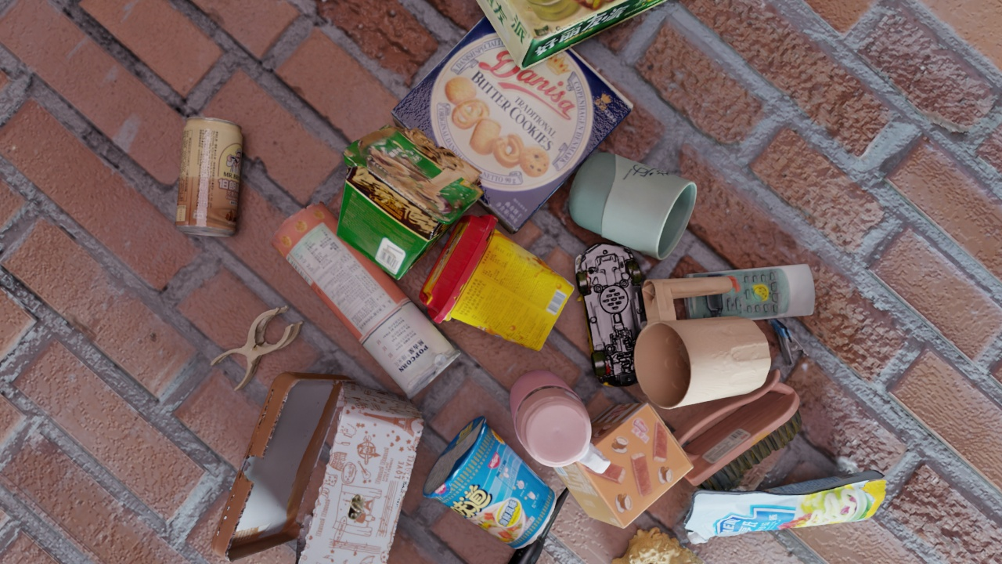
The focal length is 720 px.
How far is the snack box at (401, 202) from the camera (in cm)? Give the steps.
Edge pixels: (444, 148), (363, 254)
Actual size across the line of sight ≈ 13.1 cm
Size in pixels = sqrt((444 - 363)^2 + (254 - 148)^2) = 133 px
Distance from the camera = focal length * actual size / size in pixels = 720 * 13.1 / 133 = 70.9 cm
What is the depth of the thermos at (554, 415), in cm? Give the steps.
Edge pixels: (550, 372), (595, 472)
Actual size across the line of sight ≈ 10.3 cm
Size in pixels = sqrt((595 - 550)^2 + (472 - 372)^2) = 110 px
Distance from the camera = focal length * actual size / size in pixels = 720 * 10.3 / 110 = 67.4 cm
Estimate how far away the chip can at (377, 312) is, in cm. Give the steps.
Edge pixels: (288, 217), (436, 377)
Actual size across the line of sight ≈ 22.3 cm
Size in pixels = sqrt((436 - 288)^2 + (377 - 217)^2) = 218 px
Distance from the camera = focal length * actual size / size in pixels = 720 * 22.3 / 218 = 73.7 cm
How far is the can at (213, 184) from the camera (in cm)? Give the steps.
Edge pixels: (214, 118), (205, 235)
Actual size across the line of sight ≈ 12.2 cm
Size in pixels = sqrt((214 - 205)^2 + (235 - 118)^2) = 117 px
Distance from the camera = focal length * actual size / size in pixels = 720 * 12.2 / 117 = 75.1 cm
